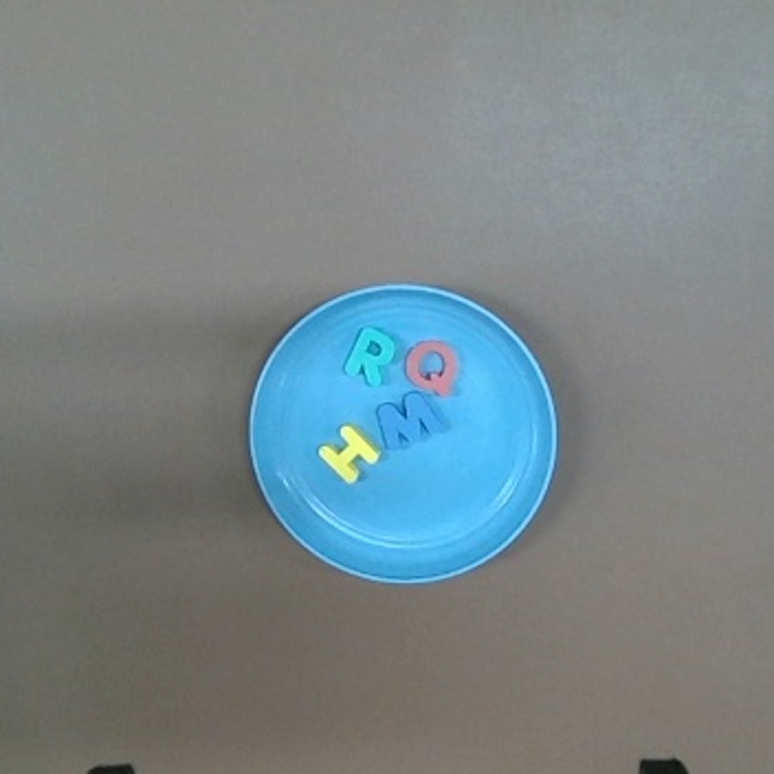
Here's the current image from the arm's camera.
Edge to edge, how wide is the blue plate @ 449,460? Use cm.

19.7cm

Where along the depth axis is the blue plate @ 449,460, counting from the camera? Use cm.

56.9cm

